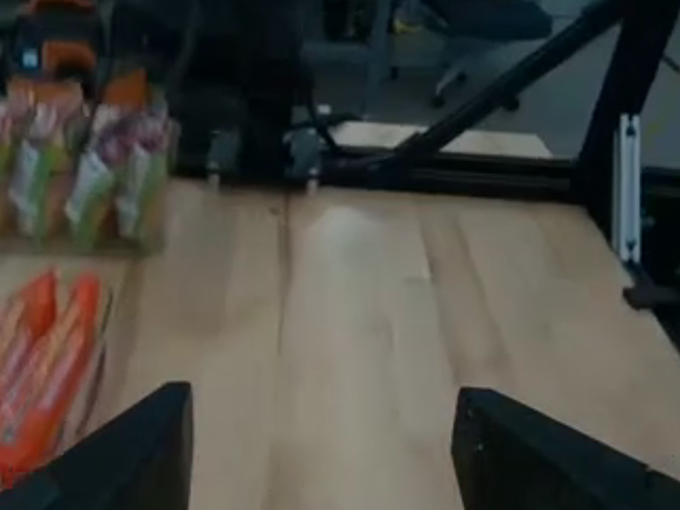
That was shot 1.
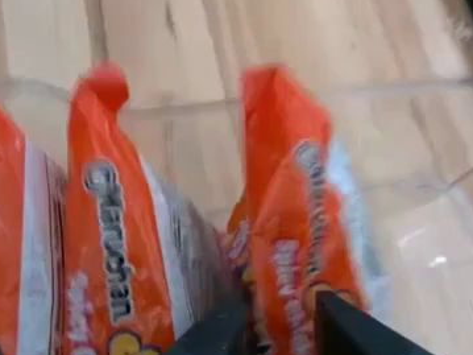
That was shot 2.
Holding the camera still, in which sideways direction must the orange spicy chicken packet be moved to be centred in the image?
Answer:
left
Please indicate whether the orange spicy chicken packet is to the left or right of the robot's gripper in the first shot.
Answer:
left
